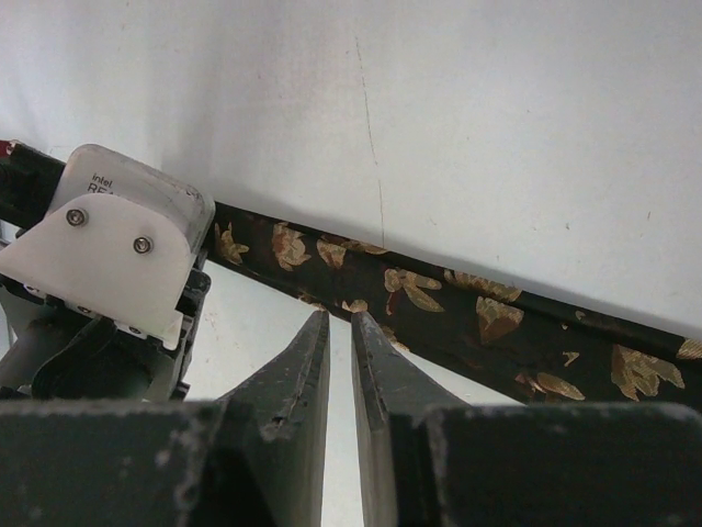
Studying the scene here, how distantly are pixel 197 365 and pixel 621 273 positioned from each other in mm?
267

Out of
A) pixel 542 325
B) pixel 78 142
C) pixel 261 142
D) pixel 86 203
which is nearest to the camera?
pixel 86 203

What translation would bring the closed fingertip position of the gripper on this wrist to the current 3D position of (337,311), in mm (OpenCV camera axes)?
(-4, 8, 110)

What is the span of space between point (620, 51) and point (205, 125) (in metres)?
0.230

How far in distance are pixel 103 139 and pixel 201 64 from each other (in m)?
0.111

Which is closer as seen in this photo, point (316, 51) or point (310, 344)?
point (310, 344)

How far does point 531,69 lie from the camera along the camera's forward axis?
209 millimetres

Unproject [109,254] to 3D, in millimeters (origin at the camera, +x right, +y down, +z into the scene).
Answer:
(-75, -3, 143)

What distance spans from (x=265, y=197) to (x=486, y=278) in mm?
138

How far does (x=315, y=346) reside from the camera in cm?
11.1

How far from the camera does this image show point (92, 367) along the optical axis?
175 millimetres

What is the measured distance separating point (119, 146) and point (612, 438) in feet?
1.229

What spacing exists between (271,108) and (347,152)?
0.187 feet

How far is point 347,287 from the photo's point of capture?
251 millimetres

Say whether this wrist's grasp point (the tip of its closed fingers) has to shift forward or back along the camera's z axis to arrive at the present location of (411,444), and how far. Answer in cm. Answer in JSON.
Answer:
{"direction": "back", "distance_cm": 10.9}

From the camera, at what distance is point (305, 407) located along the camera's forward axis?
81mm

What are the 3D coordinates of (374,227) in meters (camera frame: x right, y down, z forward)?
(0.012, -0.019, 0.254)

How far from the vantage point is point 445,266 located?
23.8 cm

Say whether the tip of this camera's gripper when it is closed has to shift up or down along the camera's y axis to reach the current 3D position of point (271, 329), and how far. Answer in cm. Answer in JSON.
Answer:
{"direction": "down", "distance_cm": 2.4}

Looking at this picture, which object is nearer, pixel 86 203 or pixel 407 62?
pixel 86 203

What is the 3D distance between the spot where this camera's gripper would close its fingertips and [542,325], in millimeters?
104

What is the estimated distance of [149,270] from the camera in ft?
0.489

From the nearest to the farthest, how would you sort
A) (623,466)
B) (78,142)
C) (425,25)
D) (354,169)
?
(623,466)
(425,25)
(354,169)
(78,142)

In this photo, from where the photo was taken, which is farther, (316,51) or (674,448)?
(316,51)

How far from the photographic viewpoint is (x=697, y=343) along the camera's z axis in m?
0.189

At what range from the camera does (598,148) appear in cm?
20.0

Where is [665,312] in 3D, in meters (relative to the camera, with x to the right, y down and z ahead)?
(0.130, 0.020, 0.197)
